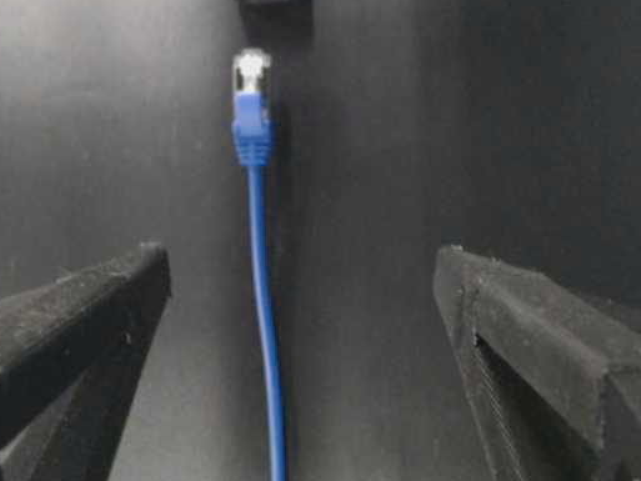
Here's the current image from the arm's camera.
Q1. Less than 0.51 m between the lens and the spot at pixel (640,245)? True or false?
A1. True

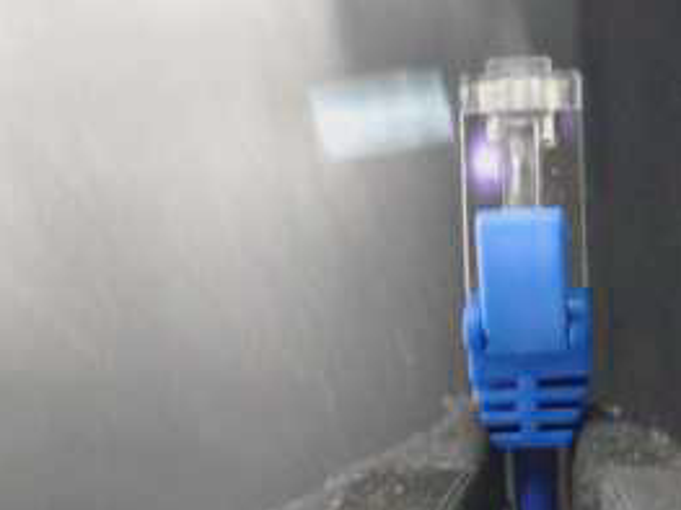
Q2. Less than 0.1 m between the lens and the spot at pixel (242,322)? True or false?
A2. False

